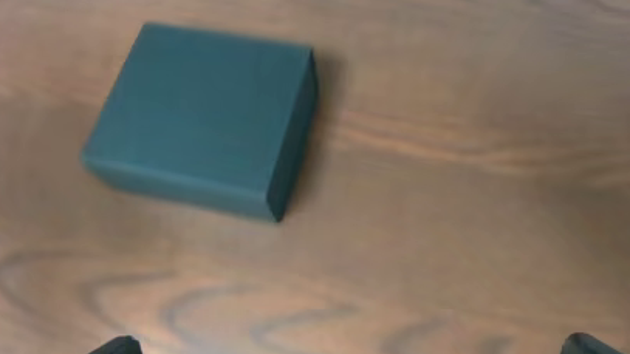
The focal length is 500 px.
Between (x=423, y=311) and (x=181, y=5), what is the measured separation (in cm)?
51.8

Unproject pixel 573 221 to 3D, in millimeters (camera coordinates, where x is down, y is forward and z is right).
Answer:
(49, 527, 281)

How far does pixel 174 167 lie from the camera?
51.2 centimetres

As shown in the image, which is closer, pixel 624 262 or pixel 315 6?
pixel 624 262

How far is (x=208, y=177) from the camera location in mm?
505

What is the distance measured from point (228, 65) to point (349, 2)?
0.730 feet

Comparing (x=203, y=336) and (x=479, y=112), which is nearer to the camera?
(x=203, y=336)

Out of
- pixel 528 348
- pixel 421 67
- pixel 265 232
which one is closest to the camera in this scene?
pixel 528 348

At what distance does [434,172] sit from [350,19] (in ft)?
0.806

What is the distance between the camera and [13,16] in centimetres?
73.1

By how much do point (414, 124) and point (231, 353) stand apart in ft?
1.072

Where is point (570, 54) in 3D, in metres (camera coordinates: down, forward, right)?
(-0.154, 0.616, 0.322)

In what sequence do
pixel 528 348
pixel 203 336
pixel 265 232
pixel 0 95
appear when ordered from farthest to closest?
1. pixel 0 95
2. pixel 265 232
3. pixel 203 336
4. pixel 528 348

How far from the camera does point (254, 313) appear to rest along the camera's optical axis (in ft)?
1.718

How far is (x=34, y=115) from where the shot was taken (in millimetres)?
656

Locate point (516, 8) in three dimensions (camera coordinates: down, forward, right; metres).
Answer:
(-0.223, 0.654, 0.267)

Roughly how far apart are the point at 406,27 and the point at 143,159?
37.1 cm

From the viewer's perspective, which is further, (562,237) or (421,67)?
(421,67)

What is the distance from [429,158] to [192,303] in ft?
1.007

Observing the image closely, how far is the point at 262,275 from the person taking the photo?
539 mm

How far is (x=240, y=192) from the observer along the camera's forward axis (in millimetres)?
499

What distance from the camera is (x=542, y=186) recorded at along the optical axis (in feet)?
1.797

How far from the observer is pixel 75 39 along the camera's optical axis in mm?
702
